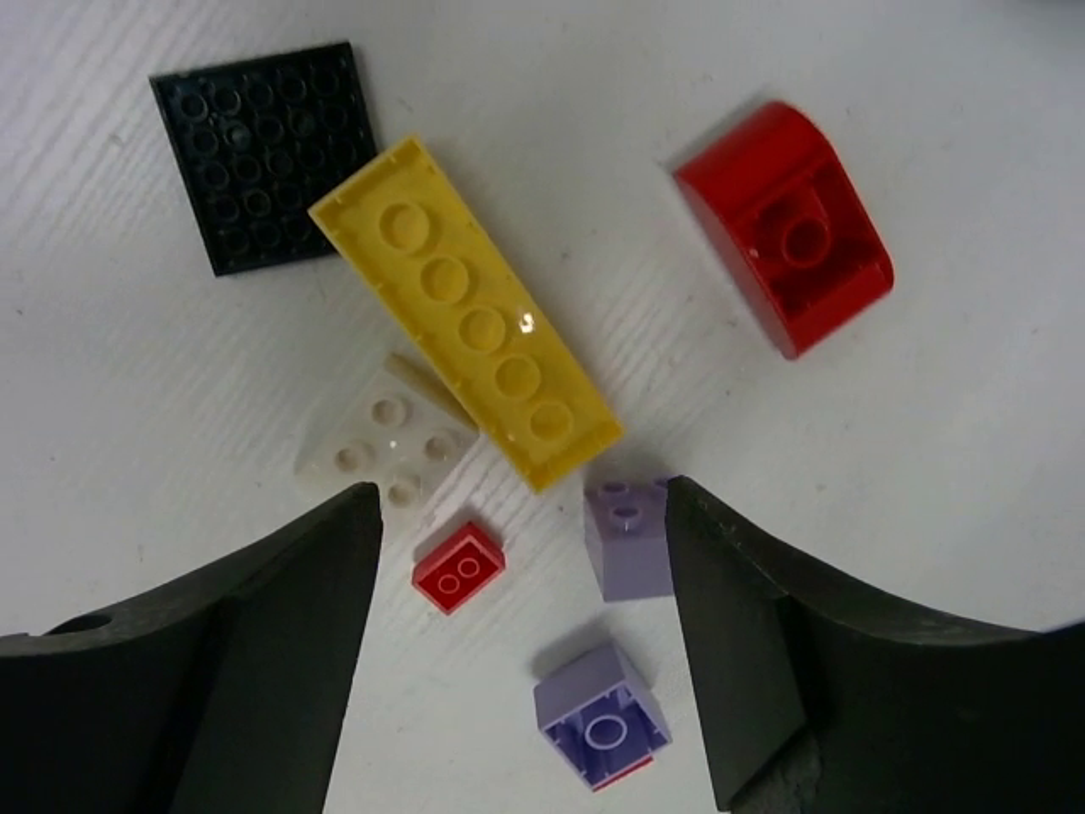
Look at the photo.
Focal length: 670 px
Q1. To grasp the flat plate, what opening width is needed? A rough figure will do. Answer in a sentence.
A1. A grasp on the flat plate requires a jaw opening of about 2 inches.

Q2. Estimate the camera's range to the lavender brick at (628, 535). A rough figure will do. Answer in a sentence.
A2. By my estimate, the lavender brick at (628, 535) is 7 inches from the camera.

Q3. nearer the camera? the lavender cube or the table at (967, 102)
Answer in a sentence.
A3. Of the table and the lavender cube, the one nearer the lens is the table.

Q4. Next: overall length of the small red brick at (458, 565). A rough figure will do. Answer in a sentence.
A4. Based on the photo, the length of the small red brick at (458, 565) is estimated at 1 inch.

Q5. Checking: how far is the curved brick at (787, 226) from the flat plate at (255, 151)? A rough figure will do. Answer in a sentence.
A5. The estimated distance from the flat plate to the curved brick at (787, 226) is 5 inches.

